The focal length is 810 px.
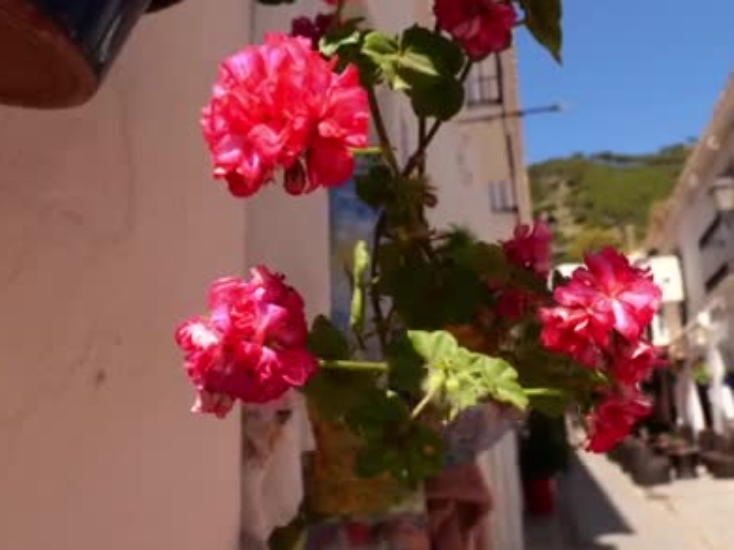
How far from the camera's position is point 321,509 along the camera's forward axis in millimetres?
2249

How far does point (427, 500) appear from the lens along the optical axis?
8.53 feet

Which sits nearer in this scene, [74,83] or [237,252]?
[74,83]

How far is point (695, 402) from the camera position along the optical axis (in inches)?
732

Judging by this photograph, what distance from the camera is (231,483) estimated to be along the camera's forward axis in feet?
5.18

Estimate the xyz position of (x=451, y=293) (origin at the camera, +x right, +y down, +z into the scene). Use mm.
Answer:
(110, 24, 1041)

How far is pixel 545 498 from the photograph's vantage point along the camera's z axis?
13.1 m

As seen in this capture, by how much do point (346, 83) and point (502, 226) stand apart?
11.1 meters

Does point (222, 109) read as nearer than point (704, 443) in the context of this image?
Yes

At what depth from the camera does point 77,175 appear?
1189 mm

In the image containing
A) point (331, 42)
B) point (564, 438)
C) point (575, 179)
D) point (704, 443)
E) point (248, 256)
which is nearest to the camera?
point (331, 42)

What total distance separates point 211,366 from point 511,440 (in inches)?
392

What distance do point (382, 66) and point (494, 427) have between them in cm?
155

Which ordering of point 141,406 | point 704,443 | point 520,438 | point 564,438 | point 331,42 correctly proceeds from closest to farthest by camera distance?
point 331,42
point 141,406
point 564,438
point 520,438
point 704,443

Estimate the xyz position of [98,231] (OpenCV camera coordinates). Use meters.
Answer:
(-0.39, -0.06, 1.21)

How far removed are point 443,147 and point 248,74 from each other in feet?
14.8

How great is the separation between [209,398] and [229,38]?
1.18 metres

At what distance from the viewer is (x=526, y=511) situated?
13149 millimetres

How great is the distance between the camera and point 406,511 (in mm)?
2208

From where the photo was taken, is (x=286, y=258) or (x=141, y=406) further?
(x=286, y=258)

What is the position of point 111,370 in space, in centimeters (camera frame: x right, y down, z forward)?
(-37, 14, 121)

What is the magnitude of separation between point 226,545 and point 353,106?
3.30 ft

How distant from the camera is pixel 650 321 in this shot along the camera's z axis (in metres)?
0.88
